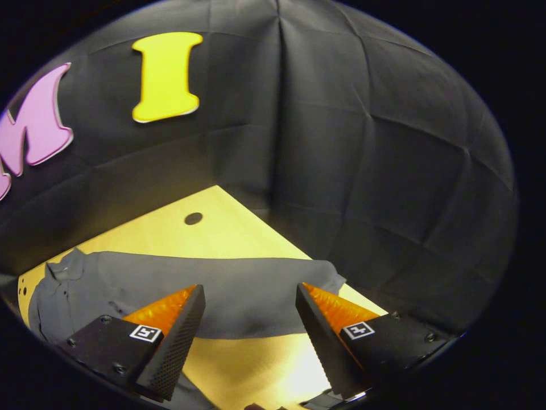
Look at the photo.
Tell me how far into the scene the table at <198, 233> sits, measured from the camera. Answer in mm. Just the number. 387
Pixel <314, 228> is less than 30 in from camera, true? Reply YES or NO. YES
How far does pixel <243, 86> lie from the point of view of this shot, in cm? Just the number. 43.2
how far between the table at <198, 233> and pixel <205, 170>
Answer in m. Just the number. 0.250
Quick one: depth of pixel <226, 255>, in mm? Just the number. 329
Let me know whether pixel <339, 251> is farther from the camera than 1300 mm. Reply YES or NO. NO
